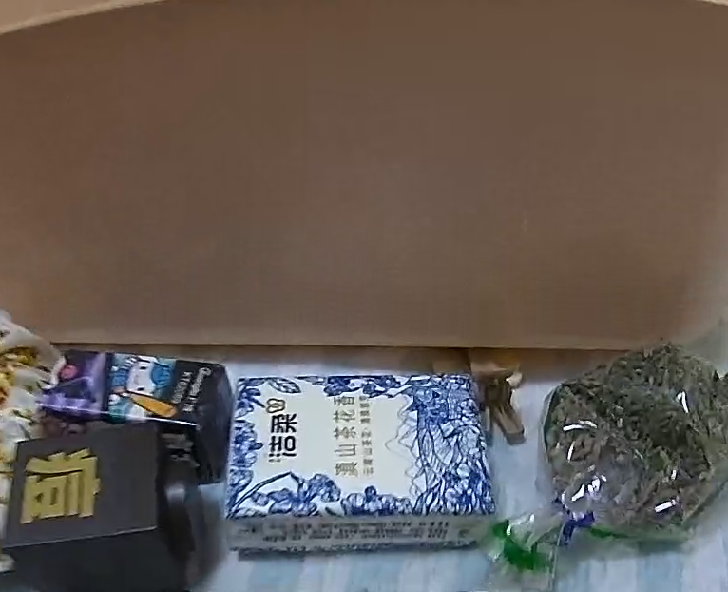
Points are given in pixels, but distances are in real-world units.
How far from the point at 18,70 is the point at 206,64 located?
0.050m

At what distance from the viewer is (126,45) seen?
153mm

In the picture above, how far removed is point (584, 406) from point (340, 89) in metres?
0.101

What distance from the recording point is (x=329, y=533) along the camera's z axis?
0.519ft

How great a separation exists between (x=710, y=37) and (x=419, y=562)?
5.69 inches

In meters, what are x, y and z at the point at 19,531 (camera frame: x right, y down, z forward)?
(-0.079, 0.051, 0.142)

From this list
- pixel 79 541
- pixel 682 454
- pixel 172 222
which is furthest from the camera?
pixel 172 222

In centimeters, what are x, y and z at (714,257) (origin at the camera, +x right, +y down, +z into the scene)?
(9.9, -1.5, 18.6)

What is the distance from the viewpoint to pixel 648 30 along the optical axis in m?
0.144

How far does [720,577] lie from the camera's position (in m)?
0.155

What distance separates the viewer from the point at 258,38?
15.1 cm

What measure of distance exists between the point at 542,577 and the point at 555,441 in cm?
3.6

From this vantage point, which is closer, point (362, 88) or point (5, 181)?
point (362, 88)

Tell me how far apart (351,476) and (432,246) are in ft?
0.214

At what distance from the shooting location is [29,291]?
212 mm

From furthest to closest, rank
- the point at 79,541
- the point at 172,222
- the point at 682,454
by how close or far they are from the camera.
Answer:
the point at 172,222, the point at 682,454, the point at 79,541

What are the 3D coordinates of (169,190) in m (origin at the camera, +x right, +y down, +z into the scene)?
(-0.050, -0.029, 0.182)

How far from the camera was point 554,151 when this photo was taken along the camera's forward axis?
0.167 meters

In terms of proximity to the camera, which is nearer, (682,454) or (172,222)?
(682,454)

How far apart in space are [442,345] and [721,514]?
3.76 inches

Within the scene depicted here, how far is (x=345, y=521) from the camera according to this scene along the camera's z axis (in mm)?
155

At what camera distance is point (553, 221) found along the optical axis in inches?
7.11

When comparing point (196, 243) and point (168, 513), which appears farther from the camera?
point (196, 243)
